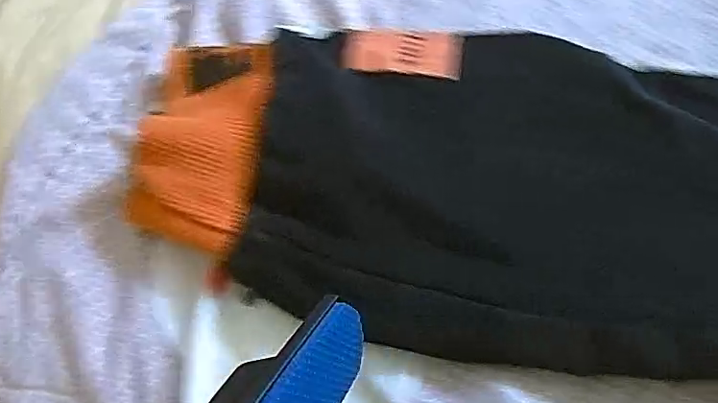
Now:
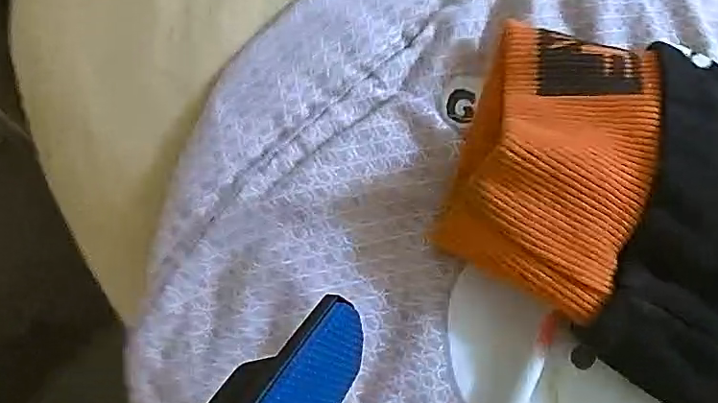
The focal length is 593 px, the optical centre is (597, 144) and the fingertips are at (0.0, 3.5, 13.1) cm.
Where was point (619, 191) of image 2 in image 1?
[233, 149]
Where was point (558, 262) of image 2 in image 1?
[192, 213]
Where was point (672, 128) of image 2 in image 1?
[275, 90]
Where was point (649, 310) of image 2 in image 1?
[263, 239]
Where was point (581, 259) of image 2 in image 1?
[207, 207]
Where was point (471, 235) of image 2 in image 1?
[145, 209]
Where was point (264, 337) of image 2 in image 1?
[49, 319]
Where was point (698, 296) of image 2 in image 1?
[302, 221]
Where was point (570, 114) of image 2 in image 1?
[203, 103]
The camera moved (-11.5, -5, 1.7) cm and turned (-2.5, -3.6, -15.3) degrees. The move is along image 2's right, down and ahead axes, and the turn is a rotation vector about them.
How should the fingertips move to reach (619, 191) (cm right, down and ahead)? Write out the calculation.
Match in image 1: (233, 149)
Lens distortion: too large to triangulate
Depth ≈ 16.3 cm
Right of the camera = (x − centre x) × depth ÷ focal length = (619 − 597) × 16.3 ÷ 593 = 0.6 cm
Down from the camera = (y − centre y) × depth ÷ focal length = (191 − 144) × 16.3 ÷ 593 = 1.3 cm
Offset = (right, down, depth) − fingertips = (0.6, 1.3, 16.3) − (0.0, 3.5, 13.1) = (0.6, -2.2, 3.2) cm
Is that point where the fingertips would close? no
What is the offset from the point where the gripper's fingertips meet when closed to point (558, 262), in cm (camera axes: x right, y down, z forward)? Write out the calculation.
Match in image 1: (192, 213)
Lens distortion: too large to triangulate
Depth ≈ 15.4 cm
Right of the camera = (x − centre x) × depth ÷ focal length = (558 − 597) × 15.4 ÷ 593 = -1.0 cm
Down from the camera = (y − centre y) × depth ÷ focal length = (262 − 144) × 15.4 ÷ 593 = 3.1 cm
Offset = (right, down, depth) − fingertips = (-1.0, 3.1, 15.4) − (0.0, 3.5, 13.1) = (-1.0, -0.4, 2.3) cm
Is that point where the fingertips would close? no
